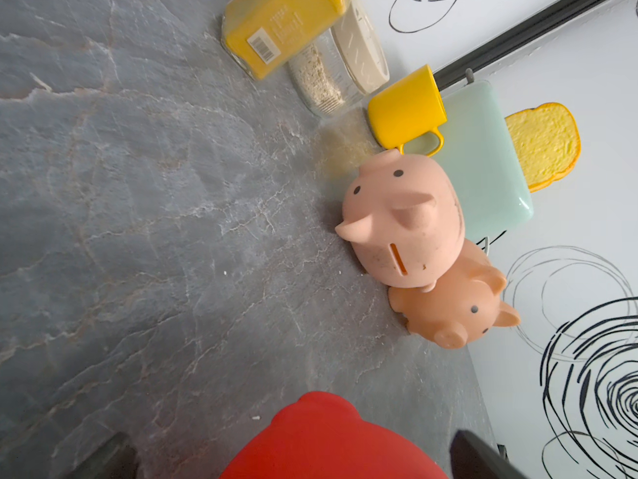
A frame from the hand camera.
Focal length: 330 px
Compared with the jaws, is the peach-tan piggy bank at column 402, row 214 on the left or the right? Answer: right
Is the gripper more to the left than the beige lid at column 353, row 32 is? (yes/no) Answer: yes
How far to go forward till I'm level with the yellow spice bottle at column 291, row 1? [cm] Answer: 19.1 cm
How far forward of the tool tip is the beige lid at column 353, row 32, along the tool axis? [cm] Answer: 26.2 cm
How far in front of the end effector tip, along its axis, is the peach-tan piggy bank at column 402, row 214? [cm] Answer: 17.5 cm
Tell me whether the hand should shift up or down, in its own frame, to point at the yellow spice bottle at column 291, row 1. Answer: up
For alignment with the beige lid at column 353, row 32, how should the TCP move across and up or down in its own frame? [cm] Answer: 5.4 cm to the right, 11.7 cm up
